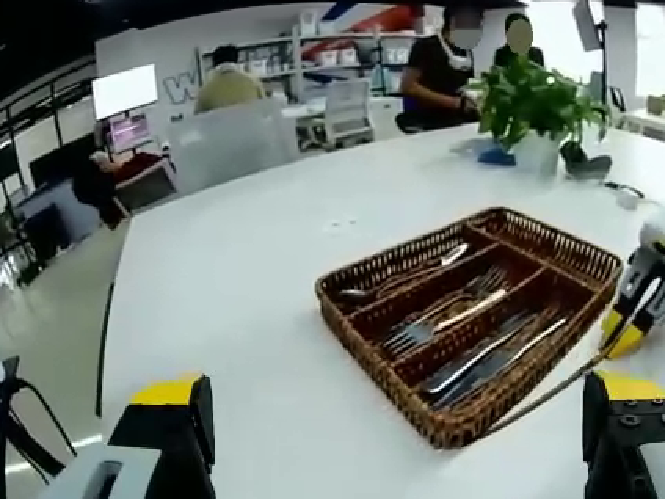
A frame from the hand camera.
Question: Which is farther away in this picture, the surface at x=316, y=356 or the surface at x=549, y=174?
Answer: The surface at x=549, y=174.

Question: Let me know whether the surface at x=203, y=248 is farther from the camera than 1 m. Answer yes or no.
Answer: No.

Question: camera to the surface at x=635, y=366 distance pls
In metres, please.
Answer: About 0.234 m.

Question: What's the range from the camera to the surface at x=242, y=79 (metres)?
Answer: About 2.105 m.

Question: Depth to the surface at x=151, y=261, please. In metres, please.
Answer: About 0.632 m.

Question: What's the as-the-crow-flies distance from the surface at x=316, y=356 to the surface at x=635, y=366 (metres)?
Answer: About 0.374 m.

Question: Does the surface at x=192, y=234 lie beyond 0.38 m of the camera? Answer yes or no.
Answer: Yes.

